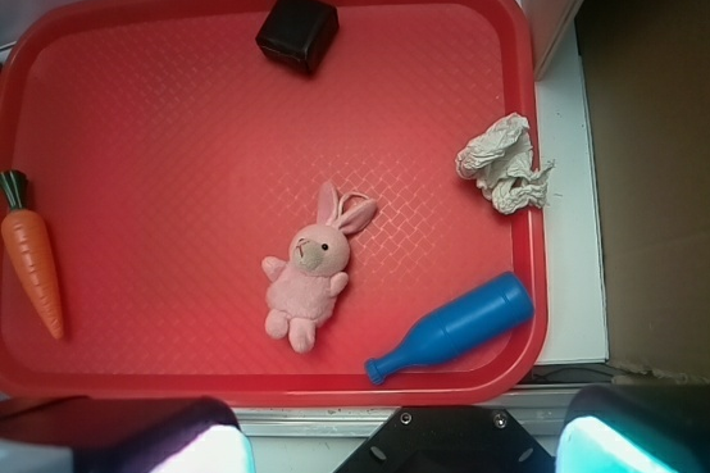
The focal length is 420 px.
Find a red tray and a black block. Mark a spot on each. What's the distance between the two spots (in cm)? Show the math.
Red tray: pixel (153, 113), depth ≈ 28.9 cm
Black block: pixel (297, 30), depth ≈ 26.9 cm
Difference in the image plane ≈ 11.7 cm
Depth difference = 28.9 - 26.9 = 2.0 cm
Total distance = sqrt(difference in the image plane^2 + depth difference^2) = sqrt(11.7^2 + 2.0^2) = 11.9 cm
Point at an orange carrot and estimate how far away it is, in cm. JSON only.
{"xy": [33, 259], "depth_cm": 27.0}
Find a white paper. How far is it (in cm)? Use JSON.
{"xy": [503, 163], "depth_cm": 24.8}
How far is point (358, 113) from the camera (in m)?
0.282
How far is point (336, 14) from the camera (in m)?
0.276
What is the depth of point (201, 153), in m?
0.285
